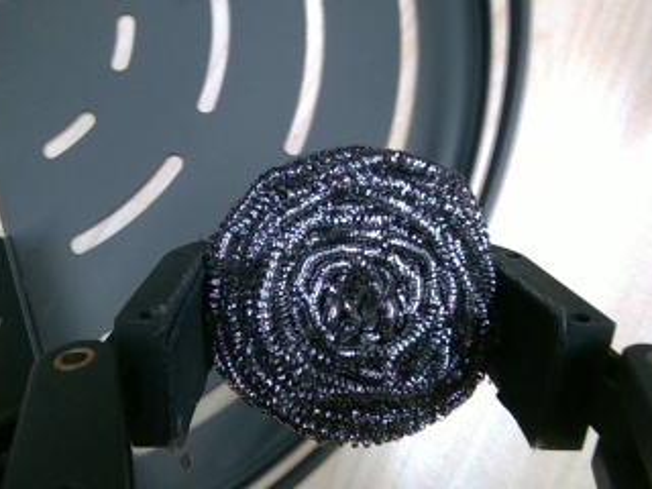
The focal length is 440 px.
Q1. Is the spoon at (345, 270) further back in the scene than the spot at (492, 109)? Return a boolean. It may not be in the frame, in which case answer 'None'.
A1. None

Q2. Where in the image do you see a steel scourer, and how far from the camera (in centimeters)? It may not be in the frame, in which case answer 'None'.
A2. (351, 306), 6.7 cm

